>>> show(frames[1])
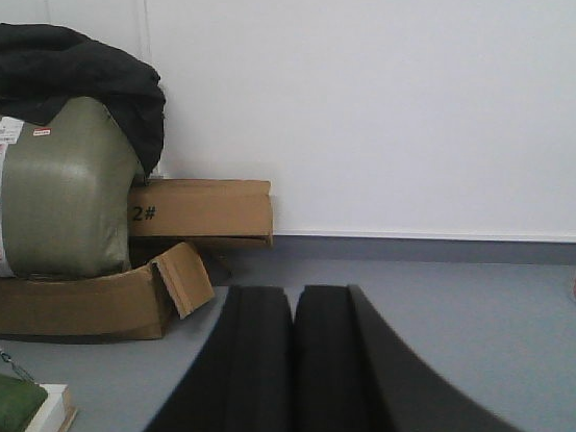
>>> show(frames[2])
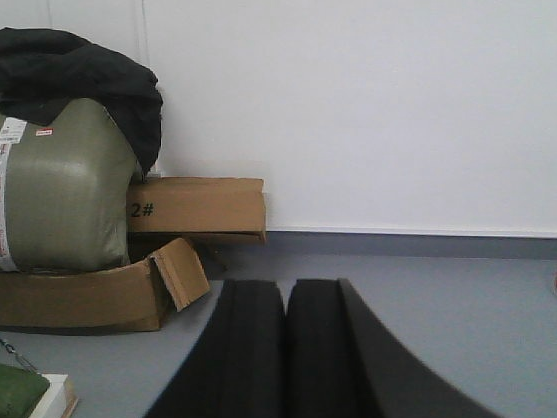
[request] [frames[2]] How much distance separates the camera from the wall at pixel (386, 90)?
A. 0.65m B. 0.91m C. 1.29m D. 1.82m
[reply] D
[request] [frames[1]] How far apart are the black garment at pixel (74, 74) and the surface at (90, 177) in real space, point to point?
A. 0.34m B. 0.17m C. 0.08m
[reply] A
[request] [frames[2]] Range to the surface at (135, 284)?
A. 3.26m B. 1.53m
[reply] B
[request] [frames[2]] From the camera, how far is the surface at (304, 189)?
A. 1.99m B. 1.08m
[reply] A
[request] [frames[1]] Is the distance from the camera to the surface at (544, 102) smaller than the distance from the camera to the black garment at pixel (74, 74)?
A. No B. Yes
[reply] A
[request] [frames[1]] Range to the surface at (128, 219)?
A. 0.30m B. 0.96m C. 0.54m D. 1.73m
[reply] D
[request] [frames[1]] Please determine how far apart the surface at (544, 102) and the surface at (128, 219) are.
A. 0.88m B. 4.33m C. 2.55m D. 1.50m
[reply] D
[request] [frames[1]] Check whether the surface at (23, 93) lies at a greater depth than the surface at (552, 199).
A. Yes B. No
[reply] B
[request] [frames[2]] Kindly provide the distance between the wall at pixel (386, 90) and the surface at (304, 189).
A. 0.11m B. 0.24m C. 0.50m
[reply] C
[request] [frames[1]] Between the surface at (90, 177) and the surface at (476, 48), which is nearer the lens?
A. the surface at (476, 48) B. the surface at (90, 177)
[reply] B
